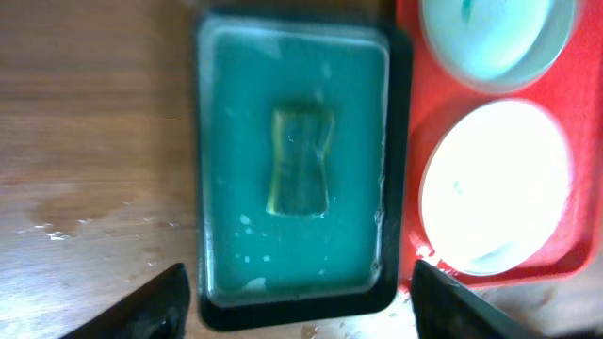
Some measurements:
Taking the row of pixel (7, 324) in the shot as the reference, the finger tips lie above it.
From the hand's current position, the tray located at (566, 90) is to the right.
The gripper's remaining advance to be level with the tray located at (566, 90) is 302 mm.
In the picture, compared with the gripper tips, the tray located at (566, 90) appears higher.
